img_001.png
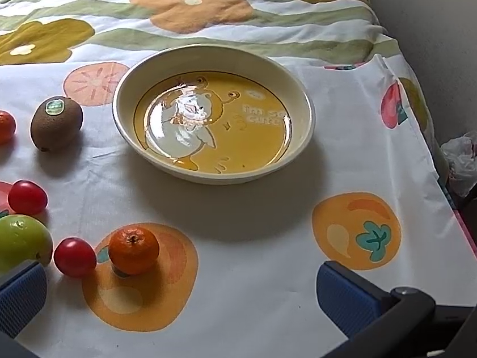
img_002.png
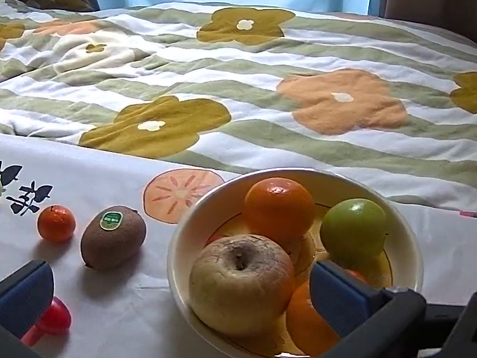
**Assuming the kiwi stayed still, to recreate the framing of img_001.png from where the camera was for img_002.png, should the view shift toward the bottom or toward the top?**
toward the bottom

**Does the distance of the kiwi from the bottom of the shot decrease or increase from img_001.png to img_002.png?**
decrease

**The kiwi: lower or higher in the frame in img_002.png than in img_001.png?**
lower

